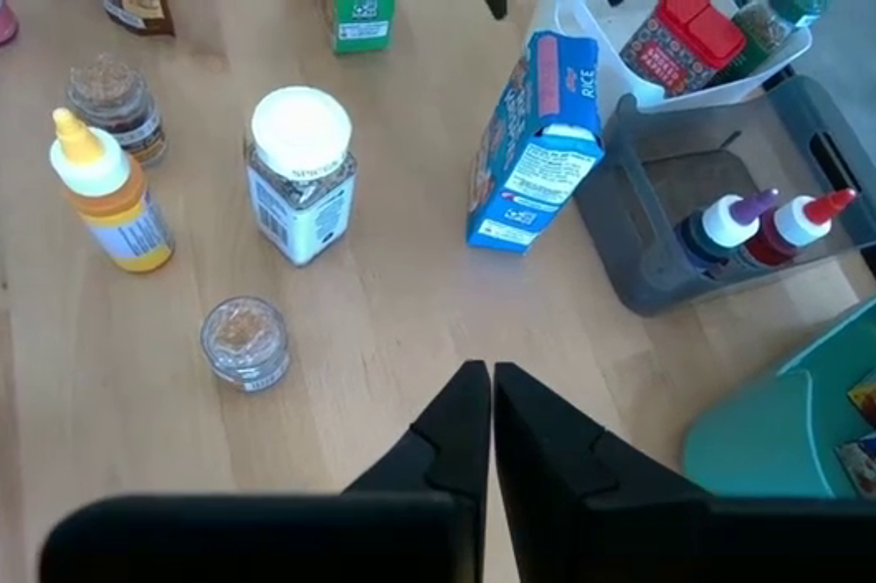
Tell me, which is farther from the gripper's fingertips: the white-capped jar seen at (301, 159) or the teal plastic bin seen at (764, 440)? teal plastic bin
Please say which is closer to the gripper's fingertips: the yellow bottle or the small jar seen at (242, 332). small jar
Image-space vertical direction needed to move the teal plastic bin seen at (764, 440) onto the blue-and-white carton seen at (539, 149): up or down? up
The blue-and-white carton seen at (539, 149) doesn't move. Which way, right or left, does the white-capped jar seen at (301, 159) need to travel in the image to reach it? right
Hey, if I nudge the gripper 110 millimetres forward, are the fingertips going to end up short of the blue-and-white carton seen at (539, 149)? yep
